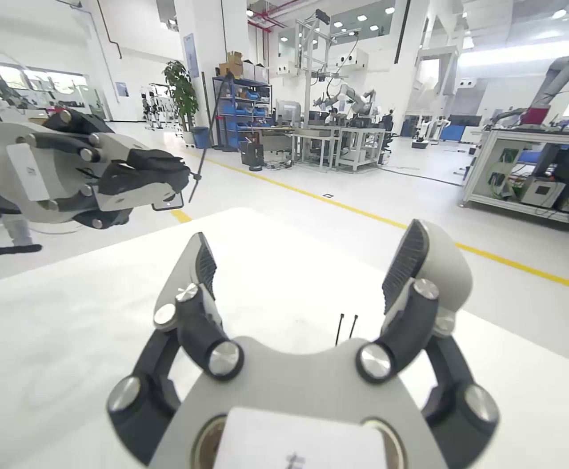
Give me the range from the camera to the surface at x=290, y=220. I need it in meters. Somewhere near 2.062 meters.
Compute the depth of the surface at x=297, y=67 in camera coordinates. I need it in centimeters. About 372.6 centimeters.
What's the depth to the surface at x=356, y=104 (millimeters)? That's 3482 millimeters.
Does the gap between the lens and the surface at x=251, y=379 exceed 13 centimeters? no
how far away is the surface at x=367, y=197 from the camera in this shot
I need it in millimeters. Estimated at 2713 millimeters.
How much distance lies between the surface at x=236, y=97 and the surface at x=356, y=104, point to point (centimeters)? Just about 261.1 centimeters.
